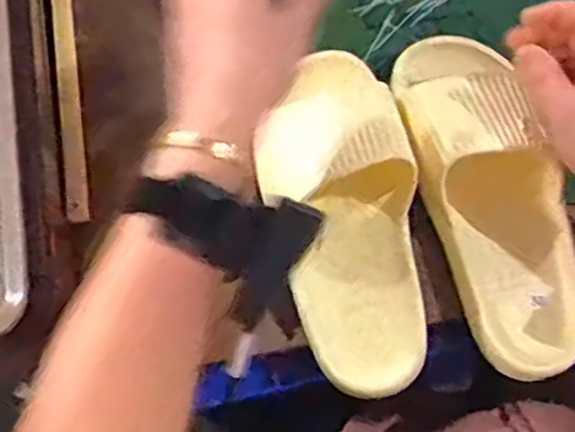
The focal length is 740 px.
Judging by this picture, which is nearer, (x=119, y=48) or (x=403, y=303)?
(x=403, y=303)

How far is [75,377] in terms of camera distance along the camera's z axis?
13.55 inches

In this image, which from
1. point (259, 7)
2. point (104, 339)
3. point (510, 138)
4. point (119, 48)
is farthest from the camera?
point (119, 48)

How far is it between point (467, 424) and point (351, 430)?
124mm

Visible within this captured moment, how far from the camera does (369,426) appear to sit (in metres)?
0.621

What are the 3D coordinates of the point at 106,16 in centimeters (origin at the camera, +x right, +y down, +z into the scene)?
(-14.5, -15.9, 59.4)

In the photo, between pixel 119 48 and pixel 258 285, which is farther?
pixel 119 48

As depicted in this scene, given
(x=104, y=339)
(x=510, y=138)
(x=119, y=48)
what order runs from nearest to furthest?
1. (x=104, y=339)
2. (x=510, y=138)
3. (x=119, y=48)

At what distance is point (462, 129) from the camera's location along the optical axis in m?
0.492

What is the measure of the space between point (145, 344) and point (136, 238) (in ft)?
0.166

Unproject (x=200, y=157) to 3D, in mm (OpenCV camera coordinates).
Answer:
(-43, -29, 366)

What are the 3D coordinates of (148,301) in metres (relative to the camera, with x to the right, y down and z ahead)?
(-0.067, 0.041, 0.358)

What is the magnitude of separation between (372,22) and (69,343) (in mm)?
372

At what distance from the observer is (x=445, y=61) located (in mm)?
556

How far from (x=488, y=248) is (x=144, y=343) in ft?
0.871

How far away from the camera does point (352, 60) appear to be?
0.547m

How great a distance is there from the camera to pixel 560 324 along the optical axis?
0.507 metres

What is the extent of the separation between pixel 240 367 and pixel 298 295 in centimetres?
11.9

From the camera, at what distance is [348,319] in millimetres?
504

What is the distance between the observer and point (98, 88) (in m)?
0.587

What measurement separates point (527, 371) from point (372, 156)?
0.177m

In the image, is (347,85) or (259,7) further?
(347,85)

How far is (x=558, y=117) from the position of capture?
457 millimetres
